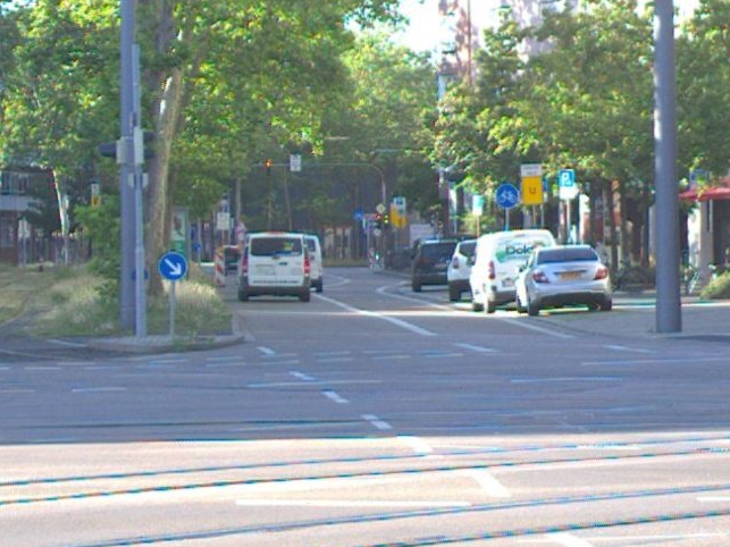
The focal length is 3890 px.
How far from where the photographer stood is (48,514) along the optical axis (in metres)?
22.4

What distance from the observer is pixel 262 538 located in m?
20.7

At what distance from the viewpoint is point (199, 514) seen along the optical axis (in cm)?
2230

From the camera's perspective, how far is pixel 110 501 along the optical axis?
2376 centimetres

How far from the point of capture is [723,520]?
21778 mm

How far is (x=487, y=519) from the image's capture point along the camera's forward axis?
21.6m

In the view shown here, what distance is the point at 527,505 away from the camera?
76.1 ft
